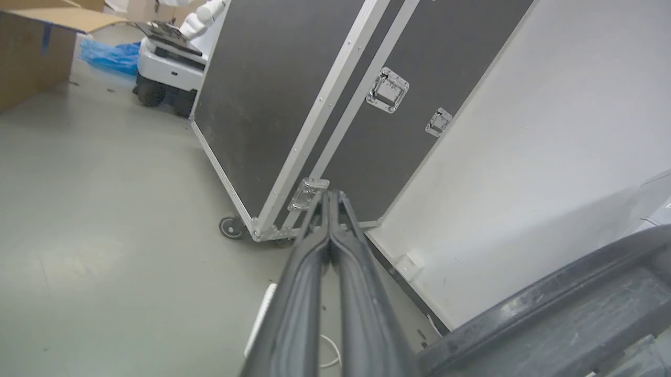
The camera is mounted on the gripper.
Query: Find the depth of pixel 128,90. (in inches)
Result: 61.2
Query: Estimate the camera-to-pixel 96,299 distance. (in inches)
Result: 23.2
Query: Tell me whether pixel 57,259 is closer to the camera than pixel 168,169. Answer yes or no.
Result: yes
